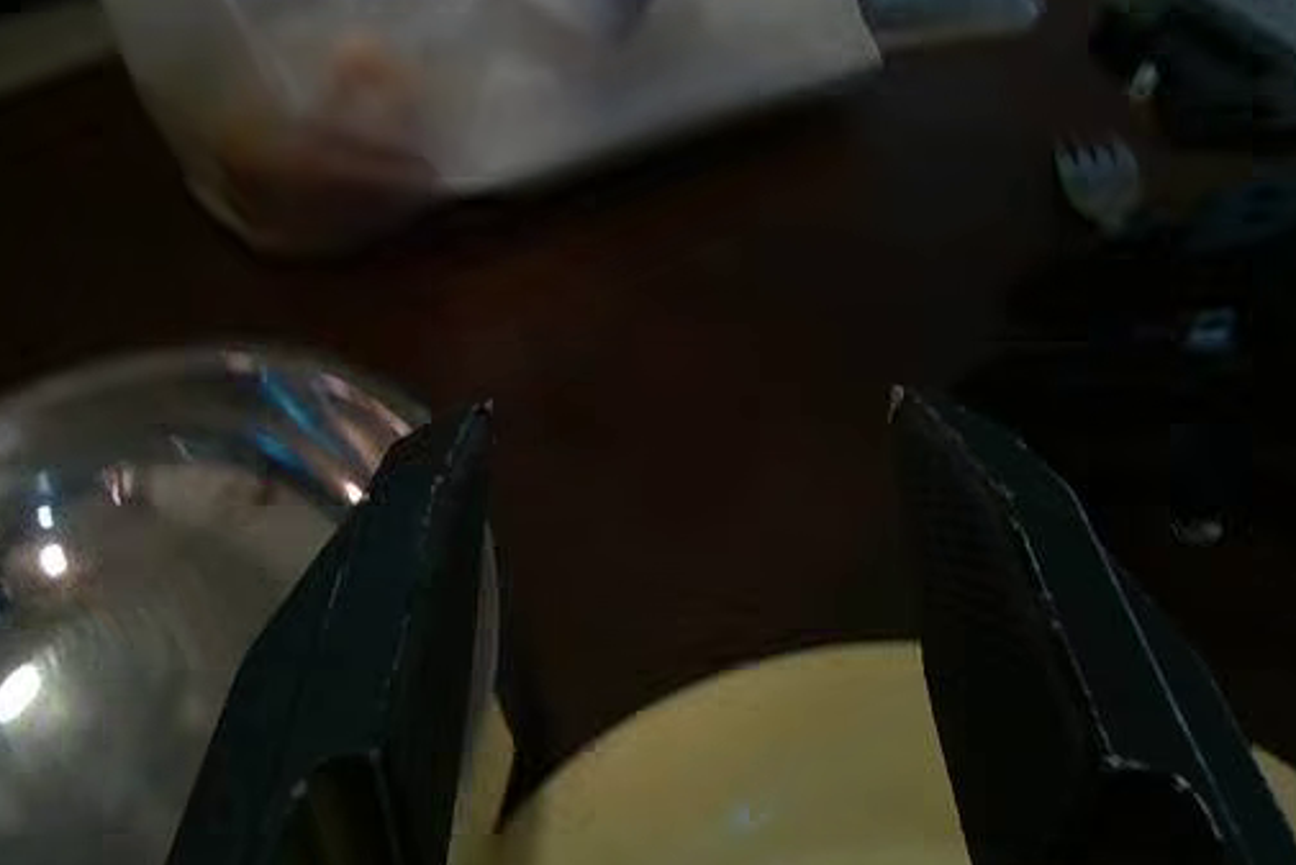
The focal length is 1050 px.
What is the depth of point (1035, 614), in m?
0.074
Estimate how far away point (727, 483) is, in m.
0.290
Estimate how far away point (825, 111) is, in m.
0.416
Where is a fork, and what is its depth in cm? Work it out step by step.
Location: (1099, 180)
Edges: (1063, 192), (1142, 183)
Span in pixels = sqrt((1142 - 1063)**2 + (192 - 183)**2) = 80 px
Physical span ~ 2.5 cm
Depth = focal length * physical span / span in pixels = 1050 * 2.5 / 80 = 32.8 cm
